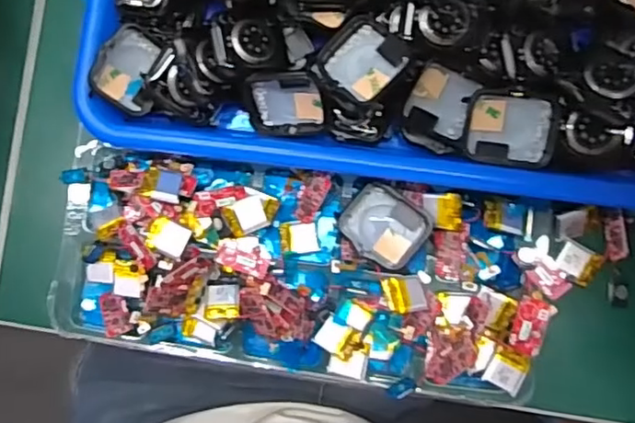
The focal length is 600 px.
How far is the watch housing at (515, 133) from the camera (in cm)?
29.7
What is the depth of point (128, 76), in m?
0.315
